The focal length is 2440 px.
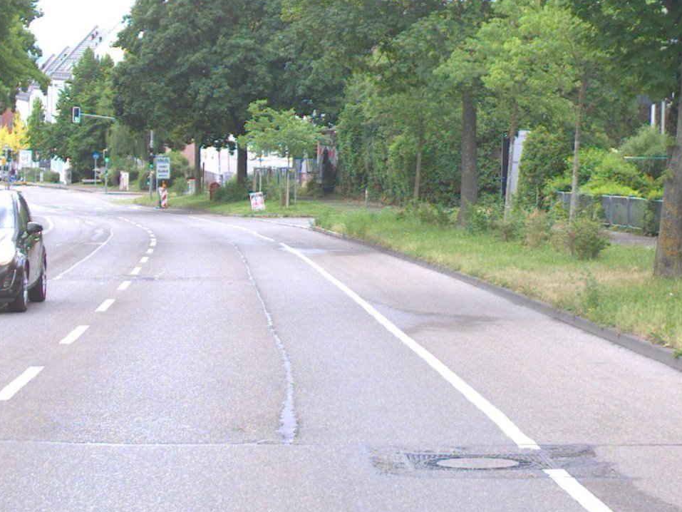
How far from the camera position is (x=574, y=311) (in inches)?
1097

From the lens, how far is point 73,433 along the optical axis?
583 inches

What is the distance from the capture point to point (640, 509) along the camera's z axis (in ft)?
38.6

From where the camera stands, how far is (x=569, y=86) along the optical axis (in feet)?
162

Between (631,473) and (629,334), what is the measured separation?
10.8m

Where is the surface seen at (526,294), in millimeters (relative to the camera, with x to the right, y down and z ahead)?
(2477, 505, 32724)

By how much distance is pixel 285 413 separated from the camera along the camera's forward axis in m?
16.2

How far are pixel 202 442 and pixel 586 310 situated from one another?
44.4 ft

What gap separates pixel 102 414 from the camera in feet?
52.4

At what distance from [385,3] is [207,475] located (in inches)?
1787

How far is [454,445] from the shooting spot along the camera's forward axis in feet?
47.8

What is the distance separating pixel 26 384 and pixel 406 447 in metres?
4.86

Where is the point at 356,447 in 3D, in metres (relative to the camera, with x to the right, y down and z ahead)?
(0.09, 1.11, 14.31)

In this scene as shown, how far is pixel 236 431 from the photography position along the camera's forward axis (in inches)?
596

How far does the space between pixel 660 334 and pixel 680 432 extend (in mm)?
7575

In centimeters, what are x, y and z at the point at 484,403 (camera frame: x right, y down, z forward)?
(101, 103, 1715)

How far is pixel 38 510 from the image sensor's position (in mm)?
11381
